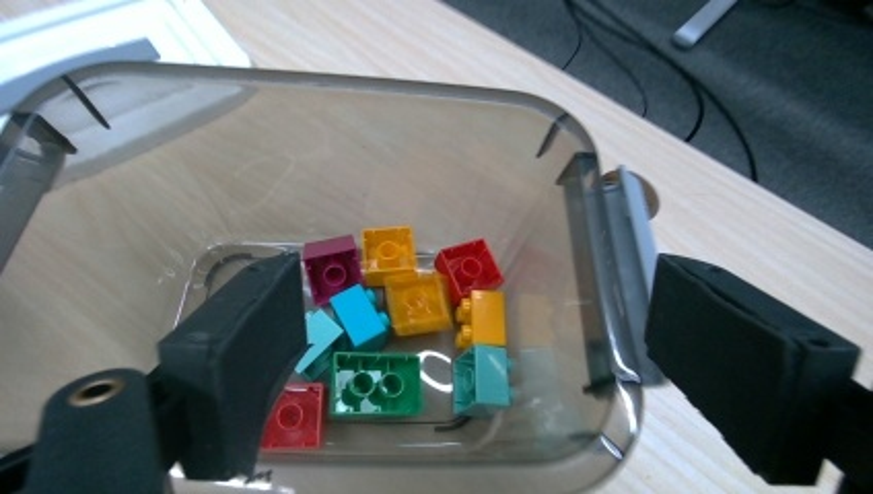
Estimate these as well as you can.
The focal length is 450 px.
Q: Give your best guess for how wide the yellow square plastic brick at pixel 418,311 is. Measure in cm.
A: 3.5 cm
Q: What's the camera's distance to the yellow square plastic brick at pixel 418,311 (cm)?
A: 26.5 cm
